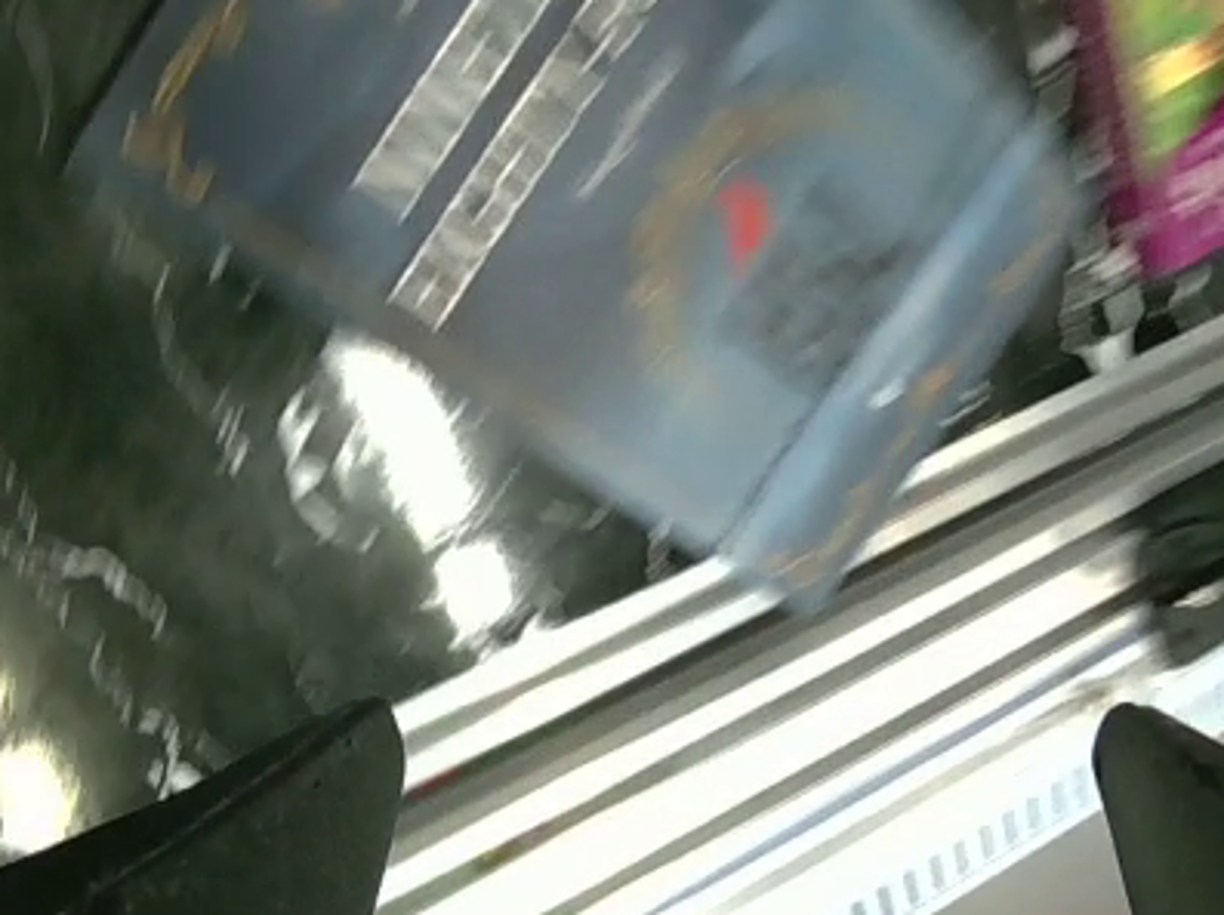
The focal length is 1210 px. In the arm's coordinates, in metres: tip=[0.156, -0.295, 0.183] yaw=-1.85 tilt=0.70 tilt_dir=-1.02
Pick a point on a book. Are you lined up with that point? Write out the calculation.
Book: at (571, 106)
Where the gripper would land if lowered straight down: (410, 426)
Error right in the image ≈ 0.037 m
Error up in the image ≈ 0.073 m
Image right, in the arm's axes = (cos(yaw), sin(yaw)) = (cos(-1.85), sin(-1.85)) = (-0.276, -0.961)
Image up, in the arm's axes = (-sin(yaw), cos(yaw)) = (0.961, -0.276)
Move = error right * image right + error up * image up = 0.037 * (-0.276, -0.961) + 0.073 * (0.961, -0.276) = (0.060, -0.056) m
Target = tip + move = (0.156, -0.295) + (0.060, -0.056) = (0.216, -0.351) m
Length of the move = sqrt(0.060^2 + (-0.056)^2) = 0.082 m
Lined up (within 0.02 m)? 0.082 >= 0.02, so no
